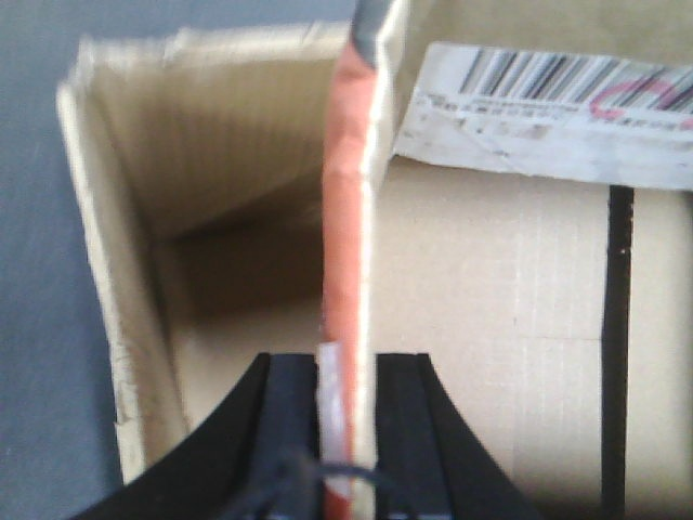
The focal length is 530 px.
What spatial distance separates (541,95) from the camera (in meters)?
0.139

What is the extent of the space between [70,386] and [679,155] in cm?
33.1

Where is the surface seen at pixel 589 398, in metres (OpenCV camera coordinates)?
(0.119, 0.075, 0.249)

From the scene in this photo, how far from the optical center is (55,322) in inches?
13.07

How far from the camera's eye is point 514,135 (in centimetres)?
16.5

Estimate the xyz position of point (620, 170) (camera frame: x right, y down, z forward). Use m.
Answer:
(0.104, -0.024, 0.195)

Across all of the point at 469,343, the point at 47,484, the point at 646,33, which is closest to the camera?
the point at 646,33

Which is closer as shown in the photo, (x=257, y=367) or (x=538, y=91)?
(x=257, y=367)

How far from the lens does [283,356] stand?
0.095m

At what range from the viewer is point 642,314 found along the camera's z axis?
25.1cm

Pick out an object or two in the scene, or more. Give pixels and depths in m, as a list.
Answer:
- barcode label (553, 107): 0.144 m

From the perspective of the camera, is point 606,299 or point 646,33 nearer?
point 646,33

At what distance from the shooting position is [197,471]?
69 mm

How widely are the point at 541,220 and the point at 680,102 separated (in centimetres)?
10.8

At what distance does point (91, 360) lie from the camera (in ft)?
1.067

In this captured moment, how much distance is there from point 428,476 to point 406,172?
17.1 centimetres

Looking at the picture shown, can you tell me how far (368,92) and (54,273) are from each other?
313 millimetres

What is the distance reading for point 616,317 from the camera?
0.830ft
